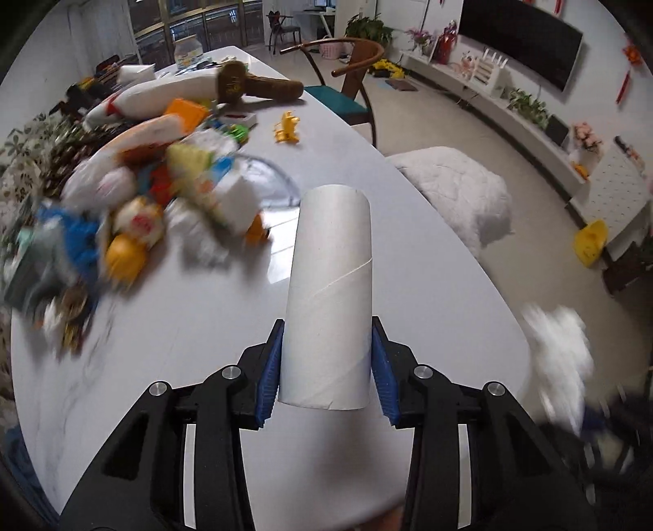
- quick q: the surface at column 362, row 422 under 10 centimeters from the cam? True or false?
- false
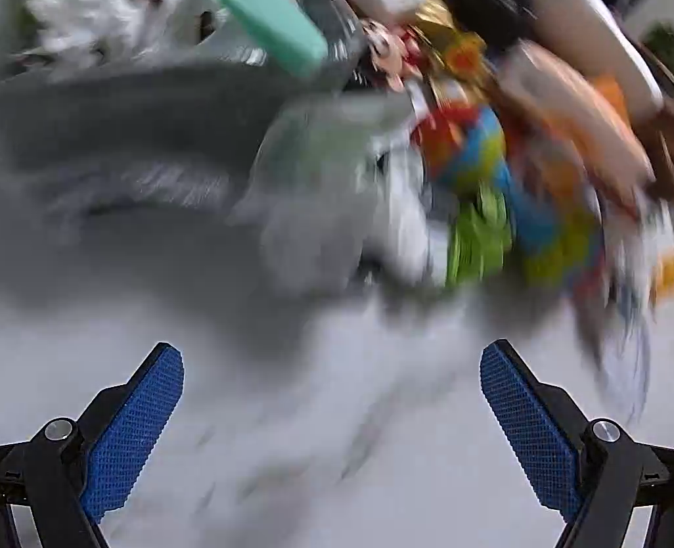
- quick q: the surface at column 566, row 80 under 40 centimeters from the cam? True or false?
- true
